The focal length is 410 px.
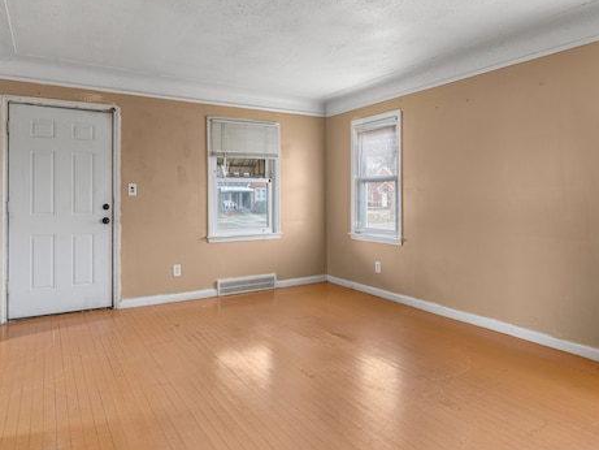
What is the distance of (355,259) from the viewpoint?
5477 millimetres

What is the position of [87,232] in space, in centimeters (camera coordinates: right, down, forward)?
(-227, 8, 423)

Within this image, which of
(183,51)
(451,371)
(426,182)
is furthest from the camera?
(426,182)

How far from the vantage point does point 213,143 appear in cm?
495

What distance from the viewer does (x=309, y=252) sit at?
5866 mm

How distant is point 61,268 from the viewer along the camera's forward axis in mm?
4122

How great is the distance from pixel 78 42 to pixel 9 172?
4.83 feet

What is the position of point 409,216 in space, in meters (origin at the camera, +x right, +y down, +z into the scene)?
(1.23, -0.10, 4.73)

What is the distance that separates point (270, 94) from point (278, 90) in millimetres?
190

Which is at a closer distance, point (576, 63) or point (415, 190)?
point (576, 63)

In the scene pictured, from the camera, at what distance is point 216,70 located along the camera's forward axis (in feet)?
14.1

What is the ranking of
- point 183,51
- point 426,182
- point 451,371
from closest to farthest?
point 451,371 < point 183,51 < point 426,182

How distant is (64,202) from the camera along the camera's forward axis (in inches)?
161

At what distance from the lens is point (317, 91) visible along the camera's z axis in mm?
5231

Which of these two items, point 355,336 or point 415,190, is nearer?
point 355,336

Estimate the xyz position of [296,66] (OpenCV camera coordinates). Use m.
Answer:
(-0.04, -1.63, 4.23)

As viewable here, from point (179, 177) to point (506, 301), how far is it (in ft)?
11.8

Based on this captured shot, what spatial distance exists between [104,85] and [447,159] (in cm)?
368

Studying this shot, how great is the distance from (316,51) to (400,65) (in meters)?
0.99

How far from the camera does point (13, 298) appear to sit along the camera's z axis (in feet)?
12.8

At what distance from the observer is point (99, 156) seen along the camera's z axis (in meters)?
4.26

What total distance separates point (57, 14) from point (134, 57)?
96cm

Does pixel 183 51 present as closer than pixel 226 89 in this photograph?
Yes
